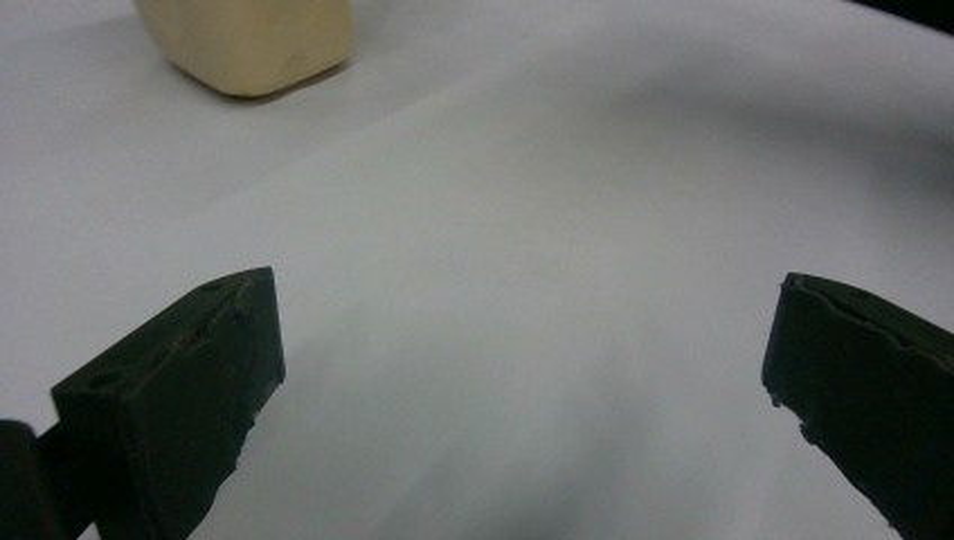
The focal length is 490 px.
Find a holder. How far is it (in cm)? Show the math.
Position in the image: (253, 39)
Opposite edges: (160, 49), (352, 49)
Span in pixels = 352 − 160 = 192 px
Physical span ≈ 9.2 cm
Depth = focal length × physical span / span in pixels = 490 × 9.2 / 192 = 23.5 cm
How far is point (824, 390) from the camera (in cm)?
7.5
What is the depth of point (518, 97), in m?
0.273
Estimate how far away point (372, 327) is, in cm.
16.6
